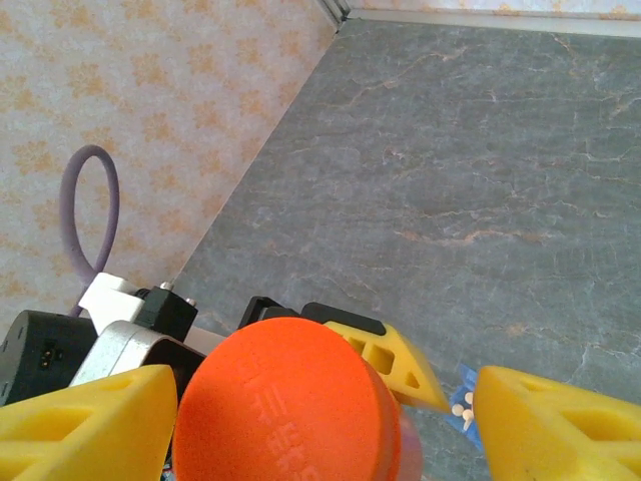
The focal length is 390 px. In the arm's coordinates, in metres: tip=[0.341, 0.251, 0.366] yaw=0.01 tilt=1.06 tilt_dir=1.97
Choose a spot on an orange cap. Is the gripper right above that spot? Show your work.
Orange cap: pixel (283, 403)
Spot straight below the gripper: (326, 384)
Gap right in the image: about -0.005 m
Gap up in the image: about -0.005 m
Image right, in the arm's axes = (cos(yaw), sin(yaw)) = (cos(0.01), sin(0.01)) = (1.000, 0.010)
Image up, in the arm's axes = (-sin(yaw), cos(yaw)) = (-0.010, 1.000)
Move = gap right * image right + gap up * image up = -0.005 * (1.000, 0.010) + (-0.005) * (-0.010, 1.000) = (-0.005, -0.005) m
Goal = tip + move = (0.341, 0.251) + (-0.005, -0.005) = (0.336, 0.246) m
Length of the move = sqrt((-0.005)^2 + (-0.005)^2) = 0.007 m
Lined up (within 0.02 m)? 0.007 < 0.02, so yes
